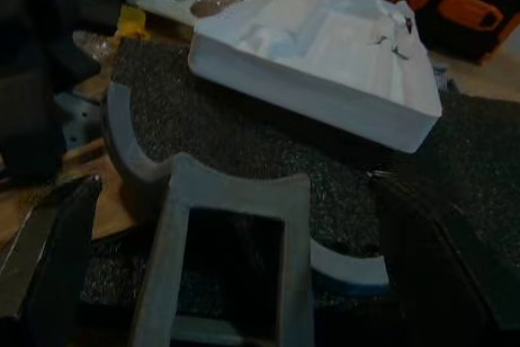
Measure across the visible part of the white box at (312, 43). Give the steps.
Actual size ≈ 10.2 cm
Edge pixels: (223, 11), (436, 89)
Size in pixels = √((436 - 223)² + (89 - 11)²) = 227 px
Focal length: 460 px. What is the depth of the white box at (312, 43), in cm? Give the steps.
Distance = focal length × actual size / size in pixels = 460 × 10.2 / 227 = 20.7 cm
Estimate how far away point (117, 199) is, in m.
0.161
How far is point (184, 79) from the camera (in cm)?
20.4
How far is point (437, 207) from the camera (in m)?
0.084
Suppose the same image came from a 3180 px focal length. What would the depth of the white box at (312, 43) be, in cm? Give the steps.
Distance = focal length × actual size / size in pixels = 3180 × 10.2 / 227 = 142.9 cm
